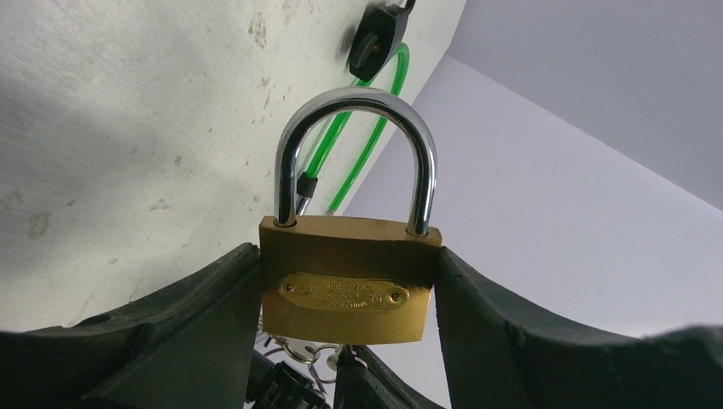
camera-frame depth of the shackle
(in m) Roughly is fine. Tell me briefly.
Depth: 0.12 metres.
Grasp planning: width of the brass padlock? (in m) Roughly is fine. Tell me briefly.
0.06 metres
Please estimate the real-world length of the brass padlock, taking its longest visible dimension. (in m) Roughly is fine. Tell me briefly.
0.10 metres.
